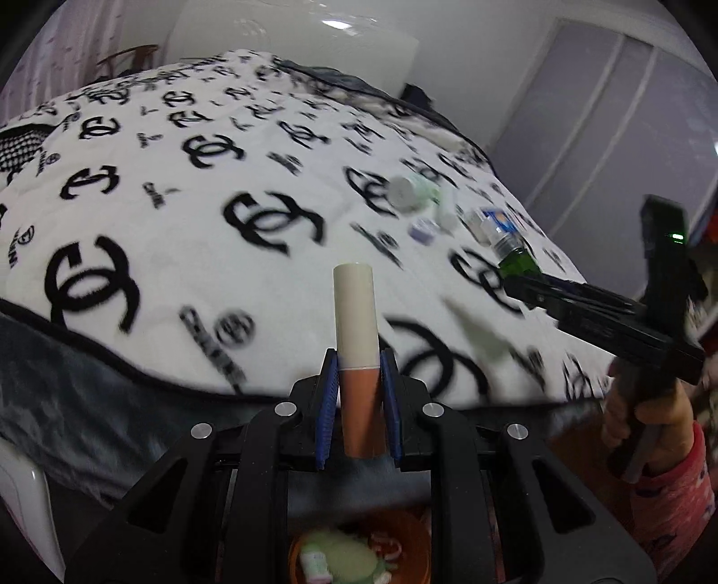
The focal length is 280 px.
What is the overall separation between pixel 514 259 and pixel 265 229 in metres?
0.220

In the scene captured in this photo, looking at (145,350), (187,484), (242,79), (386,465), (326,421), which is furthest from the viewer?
(242,79)

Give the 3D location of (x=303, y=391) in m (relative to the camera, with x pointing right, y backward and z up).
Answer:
(-0.021, -0.092, -0.035)

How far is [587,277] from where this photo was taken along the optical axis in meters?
1.343

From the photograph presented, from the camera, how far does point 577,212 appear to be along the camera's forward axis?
1.411 meters

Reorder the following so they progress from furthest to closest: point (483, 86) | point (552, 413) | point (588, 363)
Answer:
point (483, 86), point (588, 363), point (552, 413)

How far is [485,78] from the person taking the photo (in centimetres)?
167.4

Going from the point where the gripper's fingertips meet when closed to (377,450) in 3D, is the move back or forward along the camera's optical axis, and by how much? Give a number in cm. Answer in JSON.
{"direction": "back", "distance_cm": 2.9}

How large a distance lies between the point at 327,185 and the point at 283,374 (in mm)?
259

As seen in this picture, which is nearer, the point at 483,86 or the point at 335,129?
the point at 335,129

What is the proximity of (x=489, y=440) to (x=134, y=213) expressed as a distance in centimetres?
31.4

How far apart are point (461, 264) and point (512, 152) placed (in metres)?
2.378

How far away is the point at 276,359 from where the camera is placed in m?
0.165

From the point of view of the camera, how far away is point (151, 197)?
0.711ft

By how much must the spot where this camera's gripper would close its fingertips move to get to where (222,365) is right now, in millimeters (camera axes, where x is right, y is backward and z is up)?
(-84, -19, -10)

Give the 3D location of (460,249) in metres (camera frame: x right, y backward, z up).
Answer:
(0.130, -0.345, 0.056)

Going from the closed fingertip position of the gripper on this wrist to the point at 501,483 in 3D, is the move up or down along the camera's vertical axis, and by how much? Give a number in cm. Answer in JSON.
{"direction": "down", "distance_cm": 1.7}

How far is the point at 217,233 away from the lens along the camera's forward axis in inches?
8.56

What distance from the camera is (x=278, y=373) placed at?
6.30 inches

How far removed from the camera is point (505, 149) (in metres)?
2.051

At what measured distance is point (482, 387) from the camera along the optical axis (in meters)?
0.207

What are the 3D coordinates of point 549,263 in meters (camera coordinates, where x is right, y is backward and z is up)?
(0.369, -0.449, 0.056)

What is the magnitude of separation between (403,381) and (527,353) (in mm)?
228

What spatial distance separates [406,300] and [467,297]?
8.1 cm

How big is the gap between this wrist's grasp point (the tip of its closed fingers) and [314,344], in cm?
6.1

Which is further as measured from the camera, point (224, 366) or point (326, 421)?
point (224, 366)
